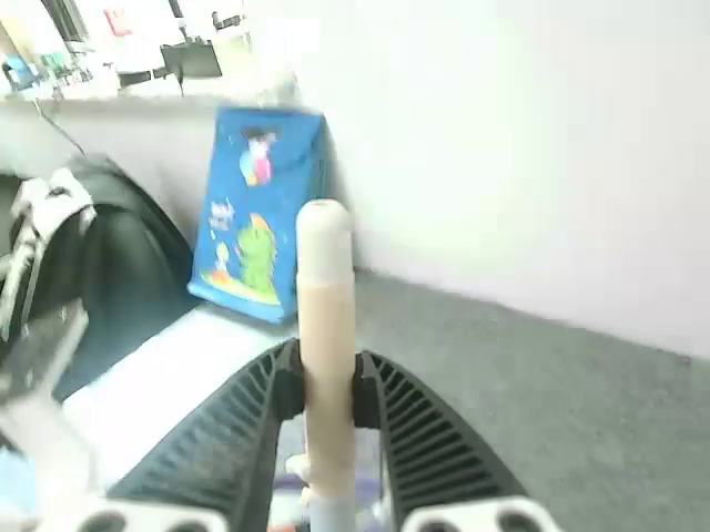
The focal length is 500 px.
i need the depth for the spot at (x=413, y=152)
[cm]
57.4 centimetres
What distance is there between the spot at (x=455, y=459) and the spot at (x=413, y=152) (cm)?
51.5 centimetres
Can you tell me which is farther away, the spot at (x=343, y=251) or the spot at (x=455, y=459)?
The spot at (x=343, y=251)
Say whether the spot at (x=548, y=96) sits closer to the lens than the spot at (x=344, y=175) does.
Yep
